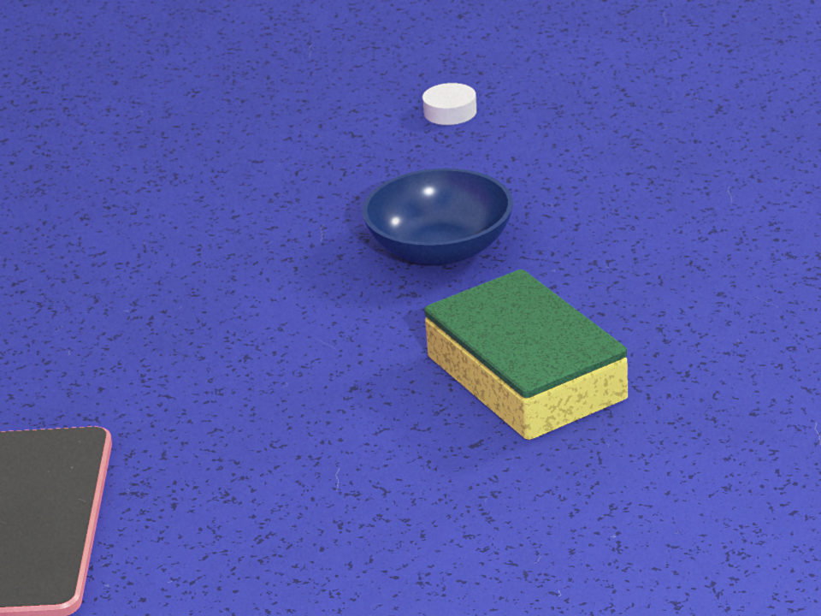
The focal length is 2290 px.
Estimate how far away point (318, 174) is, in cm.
146.4
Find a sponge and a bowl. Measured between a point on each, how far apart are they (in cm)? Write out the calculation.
Sponge: at (526, 353), depth: about 121.7 cm
Bowl: at (438, 214), depth: about 139.9 cm
Gap across the image: about 9.3 cm
Depth gap = 139.9 - 121.7 = 18.2 cm
Total distance = sqrt(gap across the image^2 + depth gap^2) = sqrt(9.3^2 + 18.2^2) = 20.4 cm
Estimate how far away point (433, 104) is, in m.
1.506
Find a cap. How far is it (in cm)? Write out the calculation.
Pixel: (449, 103)
Edge pixels: (423, 106), (475, 102)
Apparent size = sqrt((475 - 423)^2 + (106 - 102)^2) = 52 px
Real size: about 3.4 cm
Depth = focal length * real size / apparent size = 2290 * 3.4 / 52 = 149.7 cm
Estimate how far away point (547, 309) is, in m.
1.251
